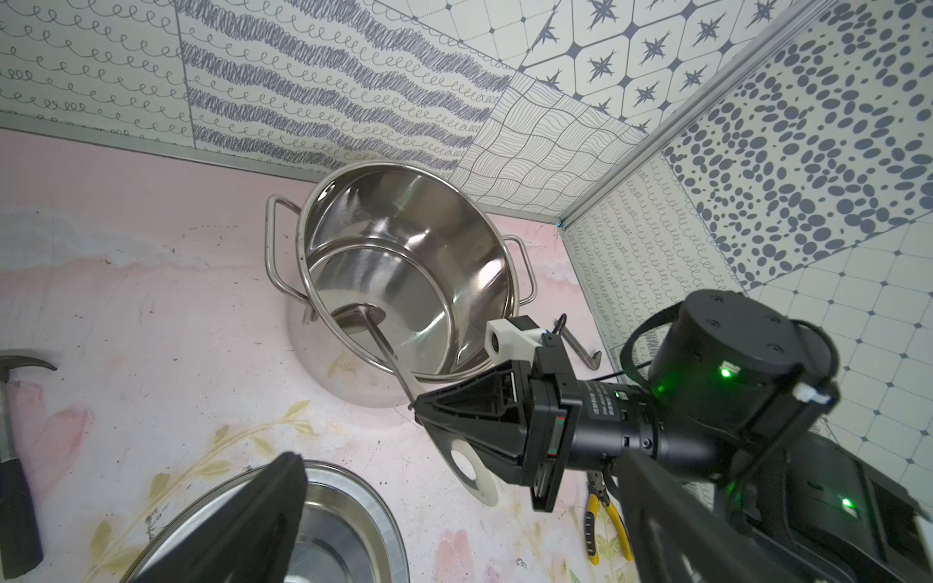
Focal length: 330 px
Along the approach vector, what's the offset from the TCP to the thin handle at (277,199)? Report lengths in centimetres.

24.7 centimetres.

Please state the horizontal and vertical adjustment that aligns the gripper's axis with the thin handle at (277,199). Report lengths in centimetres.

Left: 17.3 centimetres, then up: 1.6 centimetres.

